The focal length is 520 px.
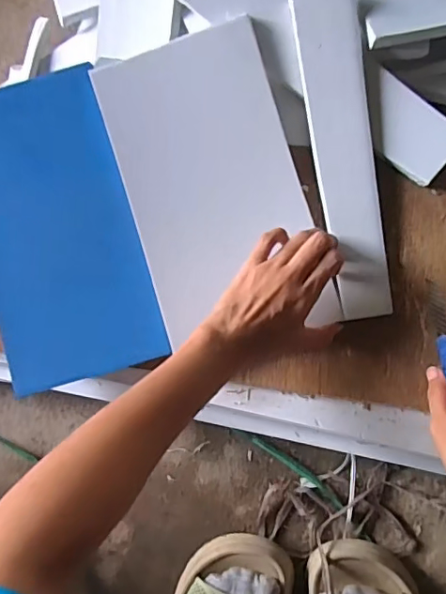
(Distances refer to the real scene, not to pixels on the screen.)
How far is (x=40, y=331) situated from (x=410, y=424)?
34.9 centimetres

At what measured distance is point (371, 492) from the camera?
51.3 cm

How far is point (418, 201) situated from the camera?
47.2cm

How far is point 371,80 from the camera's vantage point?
47.2 cm

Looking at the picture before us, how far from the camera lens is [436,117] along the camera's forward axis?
0.463 m

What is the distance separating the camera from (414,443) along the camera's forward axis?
45.9cm

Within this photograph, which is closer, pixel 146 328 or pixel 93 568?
pixel 146 328

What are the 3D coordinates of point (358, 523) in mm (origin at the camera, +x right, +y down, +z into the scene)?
(137, 229, 510)

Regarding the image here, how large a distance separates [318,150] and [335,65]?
0.237 feet

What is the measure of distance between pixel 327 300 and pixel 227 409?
0.466 ft

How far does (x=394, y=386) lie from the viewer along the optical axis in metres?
0.457

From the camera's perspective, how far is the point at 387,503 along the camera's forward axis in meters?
0.515

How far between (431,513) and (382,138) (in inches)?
14.32

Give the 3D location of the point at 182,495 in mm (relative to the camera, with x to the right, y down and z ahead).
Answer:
(-43, 213, 547)

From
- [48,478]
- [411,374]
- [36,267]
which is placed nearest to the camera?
[48,478]

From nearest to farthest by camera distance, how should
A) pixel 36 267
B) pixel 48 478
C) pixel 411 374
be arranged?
pixel 48 478, pixel 411 374, pixel 36 267

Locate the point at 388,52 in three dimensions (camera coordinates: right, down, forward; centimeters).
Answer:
(14.6, -21.4, 47.4)

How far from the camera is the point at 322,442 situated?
487 mm

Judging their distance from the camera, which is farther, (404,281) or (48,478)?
(404,281)

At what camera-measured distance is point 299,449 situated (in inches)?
21.24

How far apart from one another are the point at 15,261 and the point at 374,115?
1.164ft

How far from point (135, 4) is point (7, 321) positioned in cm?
33.6
